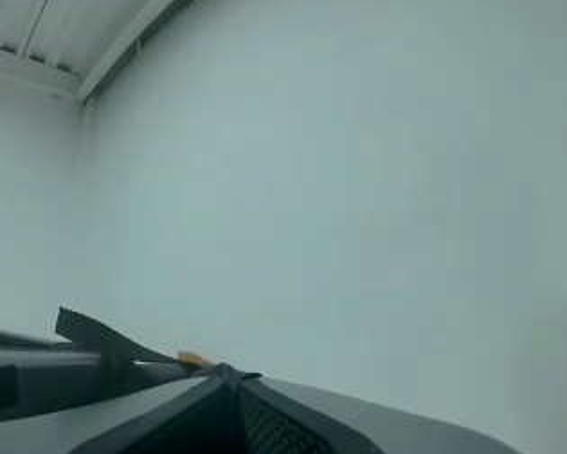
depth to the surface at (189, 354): 36.7 inches
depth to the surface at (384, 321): 25.3 inches
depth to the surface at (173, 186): 43.8 inches
